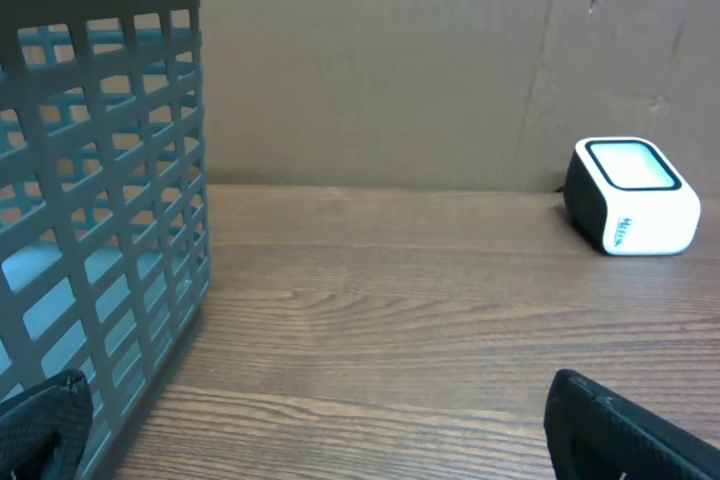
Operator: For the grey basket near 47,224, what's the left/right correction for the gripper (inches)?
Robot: About 3.9 inches to the left, I think.
